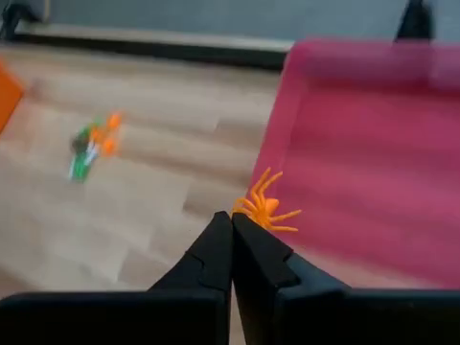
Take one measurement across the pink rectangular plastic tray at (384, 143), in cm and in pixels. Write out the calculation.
Real size ≈ 18.8 cm
Edges: (377, 263), (382, 43)
Size in the image = √((382 − 377)² + (263 − 43)²) = 220 px
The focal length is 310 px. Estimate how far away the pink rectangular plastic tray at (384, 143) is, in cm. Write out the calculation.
Depth = focal length × real size / size in the image = 310 × 18.8 / 220 = 26.5 cm
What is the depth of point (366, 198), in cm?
28.0
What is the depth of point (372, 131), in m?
0.30
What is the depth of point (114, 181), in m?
0.38
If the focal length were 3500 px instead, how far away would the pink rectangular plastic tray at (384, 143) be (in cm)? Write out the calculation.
Depth = focal length × real size / size in the image = 3500 × 18.8 / 220 = 299.1 cm
